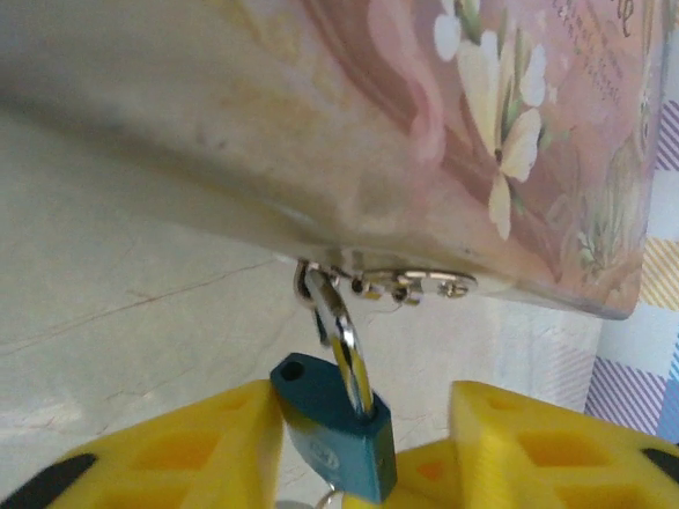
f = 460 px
what is distance of the padlock at (337, 441) to the camera
[cm]
=> 8.4 cm
how far left or right do the fingers have to go to be in line with the padlock at (337, 441)
[cm]
=> left 0.6 cm
